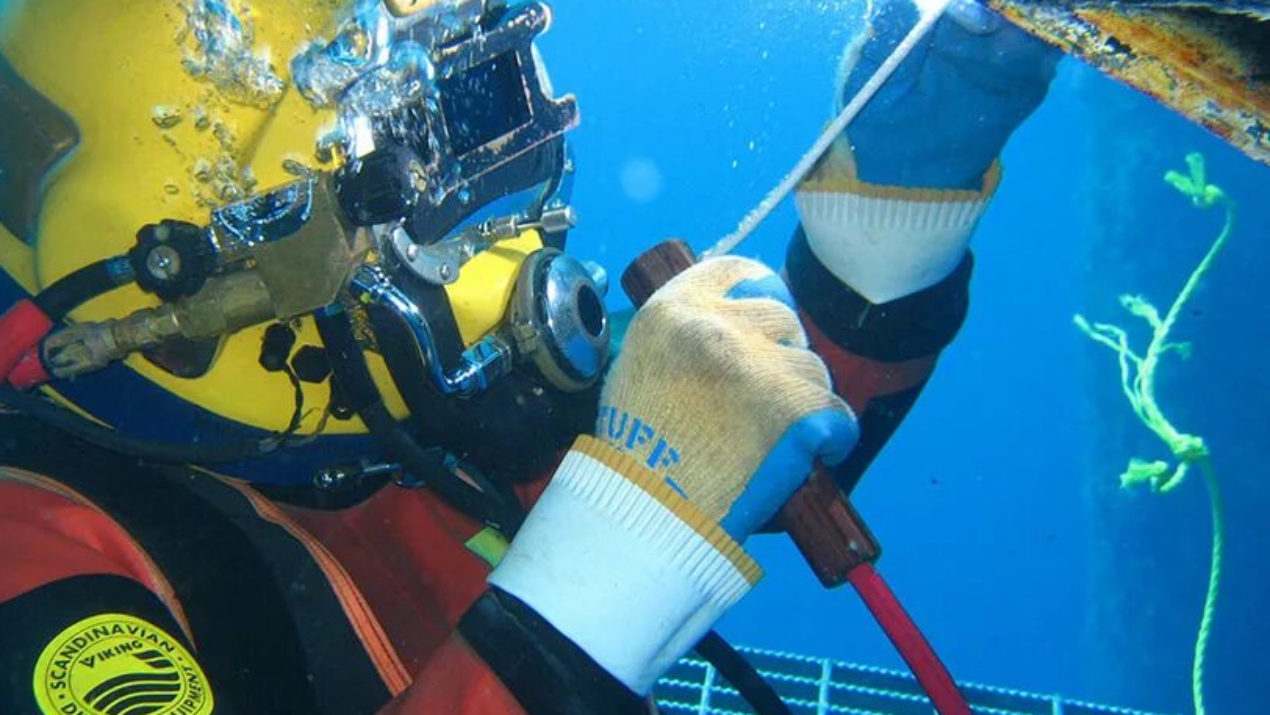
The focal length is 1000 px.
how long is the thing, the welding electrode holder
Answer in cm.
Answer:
Looks like 21.1 cm.
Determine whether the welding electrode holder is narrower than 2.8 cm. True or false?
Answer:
false
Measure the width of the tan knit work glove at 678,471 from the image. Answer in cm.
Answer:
10.0 cm wide.
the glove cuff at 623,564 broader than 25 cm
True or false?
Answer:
false
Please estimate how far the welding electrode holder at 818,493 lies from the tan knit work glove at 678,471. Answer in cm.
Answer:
My estimate is 10.3 cm.
